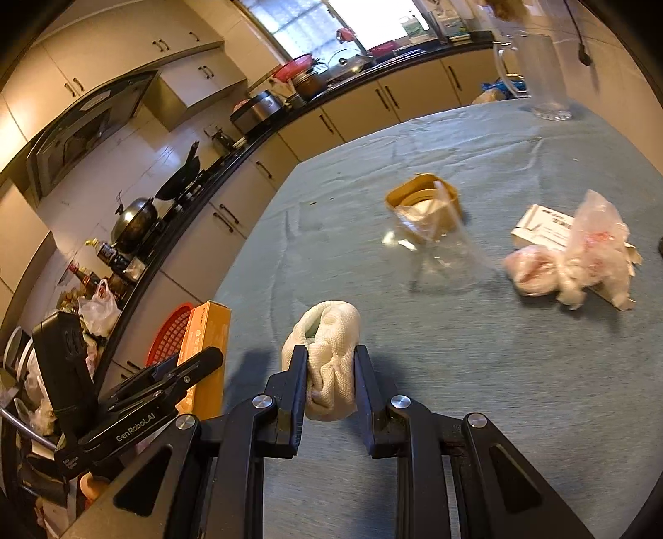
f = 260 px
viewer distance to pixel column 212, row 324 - 201 millimetres
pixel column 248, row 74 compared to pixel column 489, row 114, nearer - pixel column 489, row 114
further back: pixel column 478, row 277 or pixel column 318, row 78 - pixel column 318, row 78
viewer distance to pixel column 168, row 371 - 200 millimetres
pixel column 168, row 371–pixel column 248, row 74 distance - 2277 millimetres
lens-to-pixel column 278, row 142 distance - 1417 millimetres
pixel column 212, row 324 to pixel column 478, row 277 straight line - 222 millimetres
